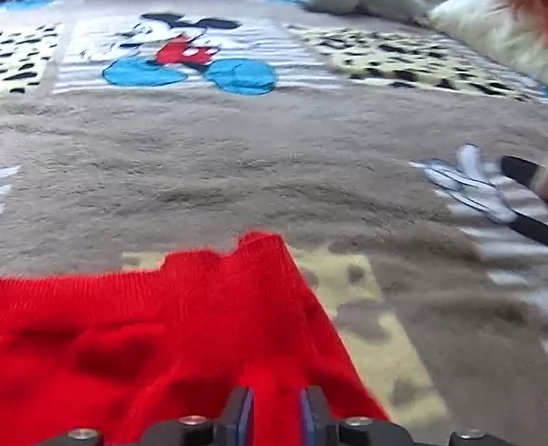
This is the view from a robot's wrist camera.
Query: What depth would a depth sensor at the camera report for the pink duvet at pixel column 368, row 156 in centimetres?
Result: not found
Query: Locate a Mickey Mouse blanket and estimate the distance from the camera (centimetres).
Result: column 206, row 169, 35.2 cm
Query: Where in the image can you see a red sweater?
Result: column 112, row 346
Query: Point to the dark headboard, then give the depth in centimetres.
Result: not in view
